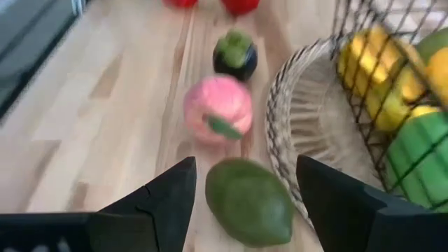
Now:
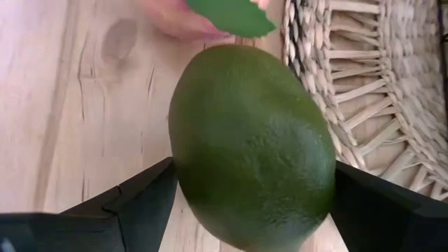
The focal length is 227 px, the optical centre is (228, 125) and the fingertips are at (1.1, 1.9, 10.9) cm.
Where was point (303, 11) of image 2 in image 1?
[274, 123]
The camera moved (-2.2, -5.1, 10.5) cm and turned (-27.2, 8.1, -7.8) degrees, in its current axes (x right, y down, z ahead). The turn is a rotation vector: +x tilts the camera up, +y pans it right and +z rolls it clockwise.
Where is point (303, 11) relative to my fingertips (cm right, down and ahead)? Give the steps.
Match in image 1: (274, 123)
Lens distortion: small
With the camera's turn undone = (274, 123) rotated by (27.2, -8.1, 7.8) degrees = (252, 12)
Parallax in x = 252 − 303 = -51 px
Pixels from centre = 252 − 228 = 24 px
Depth = (focal length × move right − pixels from centre × move ahead) / parallax = (227 × (-2.2) − 24 × 10.5) / (-51) = (-499.4 − 252) / (-51) = -751.4 / (-51) = 14.7 cm
Right of the camera = (x − centre x) × depth / focal length = (303 − 228) × 14.7 / 227 = 4.9 cm
Down from the camera = (y − centre y) × depth / focal length = (11 − 125) × 14.7 / 227 = -7.4 cm
From the fingertips = (right, down, depth) − fingertips = (4.9, -7.4, 14.7) − (1.1, 1.9, 10.9) = (3.8, -9.3, 3.8) cm
Between the fingers? no
